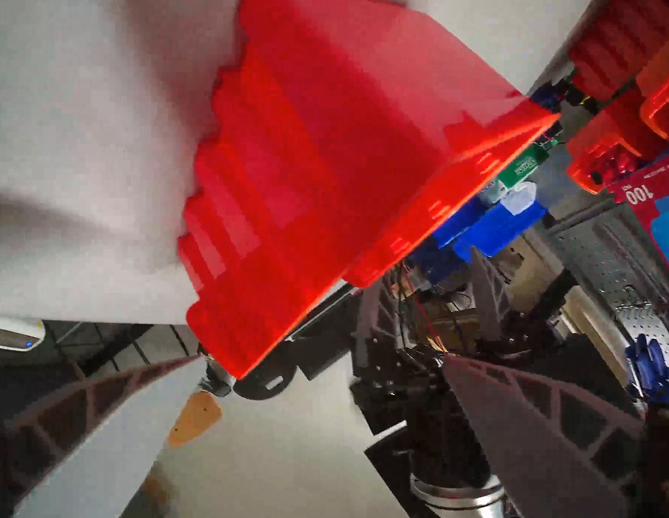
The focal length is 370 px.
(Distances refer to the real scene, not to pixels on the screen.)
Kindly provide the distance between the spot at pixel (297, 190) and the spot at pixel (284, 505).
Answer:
approx. 302.8 cm
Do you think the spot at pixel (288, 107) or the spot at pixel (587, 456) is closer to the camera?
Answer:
the spot at pixel (587, 456)
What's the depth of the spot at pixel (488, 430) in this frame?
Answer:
approx. 9.0 cm
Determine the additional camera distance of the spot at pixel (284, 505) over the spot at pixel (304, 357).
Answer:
approx. 130.3 cm
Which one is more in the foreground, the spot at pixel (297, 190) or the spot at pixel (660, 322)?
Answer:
the spot at pixel (297, 190)
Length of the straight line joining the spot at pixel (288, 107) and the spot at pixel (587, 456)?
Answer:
approx. 10.0 cm
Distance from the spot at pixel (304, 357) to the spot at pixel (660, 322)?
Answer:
approx. 95.3 cm
